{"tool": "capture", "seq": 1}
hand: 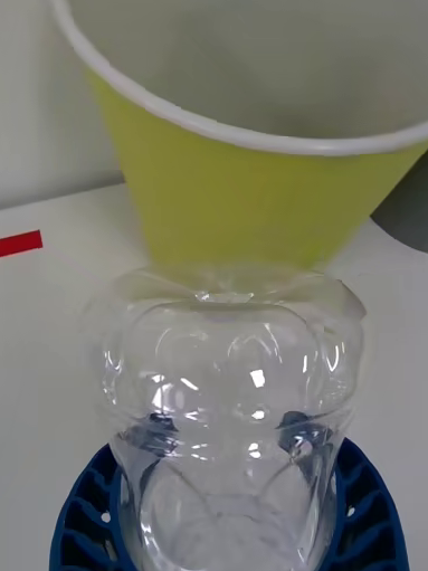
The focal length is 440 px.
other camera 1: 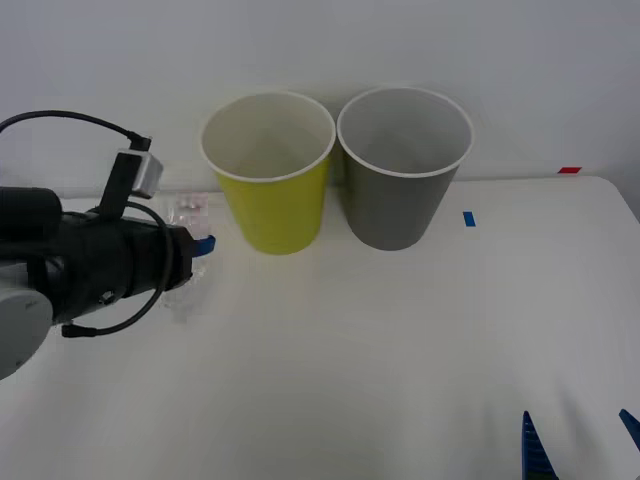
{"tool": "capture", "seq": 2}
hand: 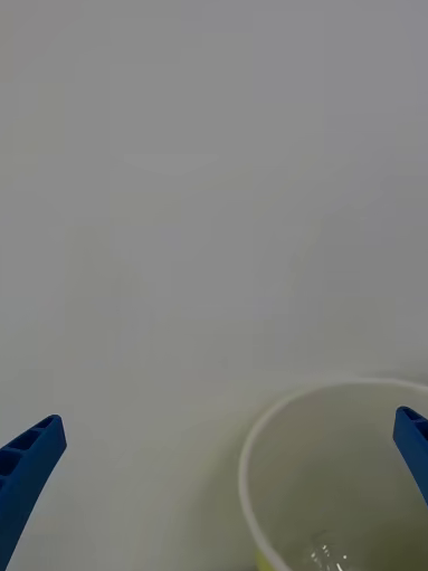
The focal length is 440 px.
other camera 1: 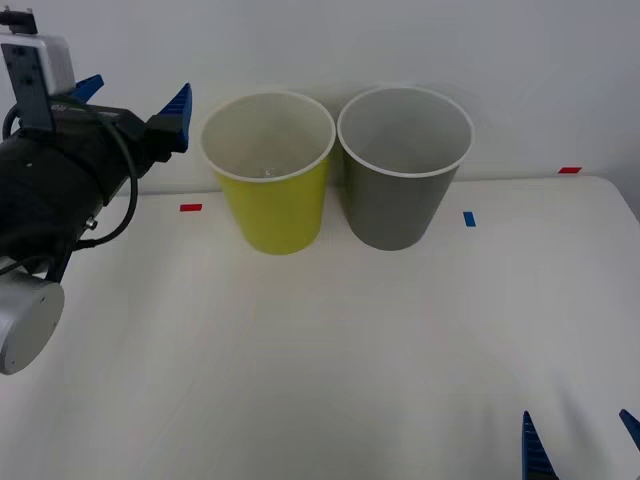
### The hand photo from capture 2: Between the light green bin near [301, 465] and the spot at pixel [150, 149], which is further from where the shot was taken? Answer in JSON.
{"result": "light green bin near [301, 465]"}

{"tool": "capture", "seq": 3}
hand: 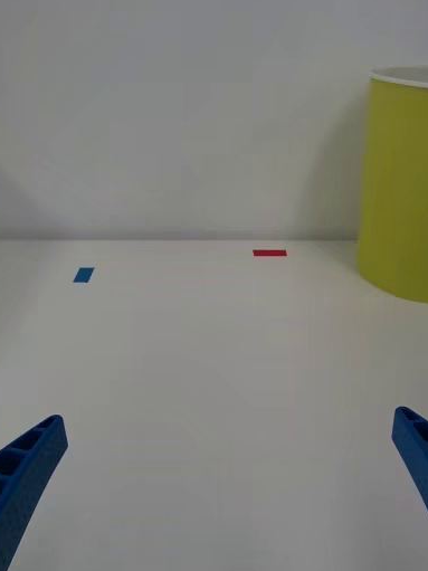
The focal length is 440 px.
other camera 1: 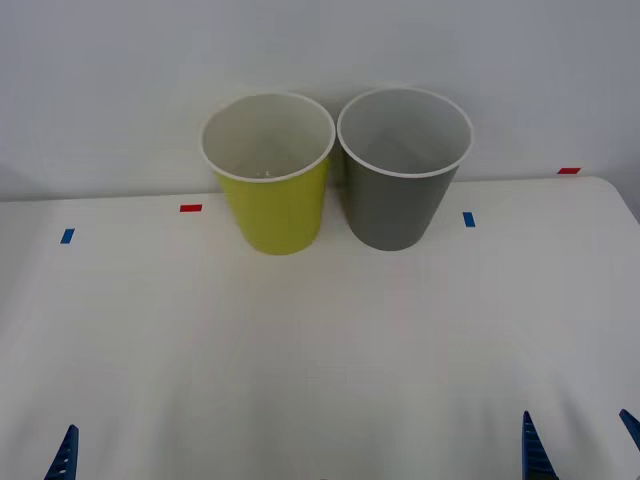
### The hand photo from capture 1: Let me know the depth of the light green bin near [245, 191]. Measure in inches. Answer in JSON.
{"result_in": 7.8}

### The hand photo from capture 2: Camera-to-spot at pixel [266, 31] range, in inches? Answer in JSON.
{"result_in": 10.2}

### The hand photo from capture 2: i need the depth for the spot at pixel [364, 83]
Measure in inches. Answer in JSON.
{"result_in": 11.0}

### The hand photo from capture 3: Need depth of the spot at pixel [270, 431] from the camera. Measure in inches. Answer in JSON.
{"result_in": 13.7}

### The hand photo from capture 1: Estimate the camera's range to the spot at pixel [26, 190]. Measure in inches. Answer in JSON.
{"result_in": 16.2}

